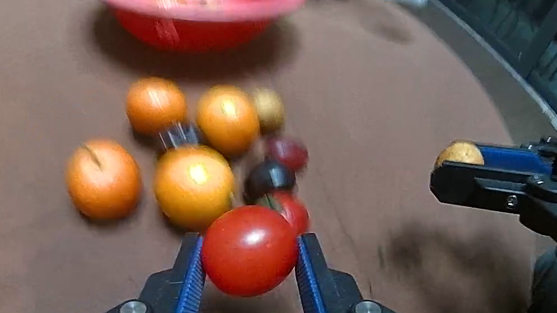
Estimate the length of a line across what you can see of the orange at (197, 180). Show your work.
Physical span ≈ 3.9 cm
Opposite edges: (161, 210), (224, 159)
Span in pixels = √((224 − 161)² + (210 − 159)²) = 81 px
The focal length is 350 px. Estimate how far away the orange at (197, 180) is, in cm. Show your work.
Depth = focal length × physical span ÷ span in pixels = 350 × 3.9 ÷ 81 = 16.9 cm
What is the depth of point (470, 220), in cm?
22.0
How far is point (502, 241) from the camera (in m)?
0.21
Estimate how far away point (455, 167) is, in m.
0.13
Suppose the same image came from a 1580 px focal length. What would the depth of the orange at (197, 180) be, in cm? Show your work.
Depth = focal length × physical span ÷ span in pixels = 1580 × 3.9 ÷ 81 = 76.1 cm
